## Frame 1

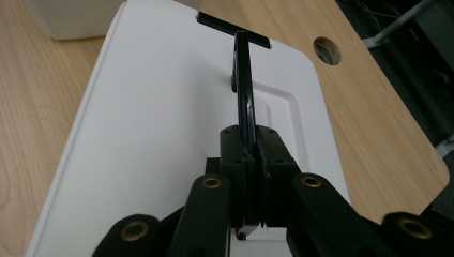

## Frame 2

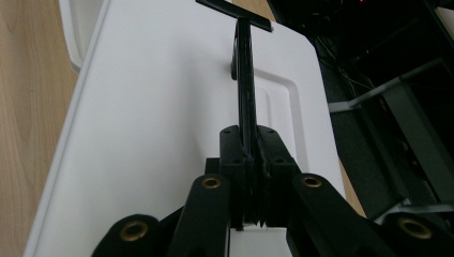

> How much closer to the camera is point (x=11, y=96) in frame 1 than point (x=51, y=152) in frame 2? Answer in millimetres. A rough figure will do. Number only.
64
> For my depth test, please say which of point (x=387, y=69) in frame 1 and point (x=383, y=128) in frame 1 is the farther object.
point (x=387, y=69) in frame 1
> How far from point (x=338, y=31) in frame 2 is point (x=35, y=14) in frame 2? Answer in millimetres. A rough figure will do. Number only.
2048
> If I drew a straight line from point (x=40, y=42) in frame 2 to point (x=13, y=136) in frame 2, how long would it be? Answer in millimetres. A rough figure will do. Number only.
126
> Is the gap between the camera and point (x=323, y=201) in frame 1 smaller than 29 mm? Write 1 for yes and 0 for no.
0
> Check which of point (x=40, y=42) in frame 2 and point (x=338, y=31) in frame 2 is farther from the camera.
point (x=338, y=31) in frame 2
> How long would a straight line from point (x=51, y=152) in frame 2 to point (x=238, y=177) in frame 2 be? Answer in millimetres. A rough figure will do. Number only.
266
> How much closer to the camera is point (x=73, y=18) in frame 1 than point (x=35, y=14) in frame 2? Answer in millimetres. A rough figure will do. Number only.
103
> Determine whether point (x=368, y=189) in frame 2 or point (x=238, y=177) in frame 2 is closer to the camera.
point (x=238, y=177) in frame 2
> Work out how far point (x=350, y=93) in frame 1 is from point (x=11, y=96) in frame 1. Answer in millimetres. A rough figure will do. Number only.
380
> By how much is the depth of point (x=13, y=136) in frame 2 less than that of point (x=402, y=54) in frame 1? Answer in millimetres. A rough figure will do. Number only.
1305
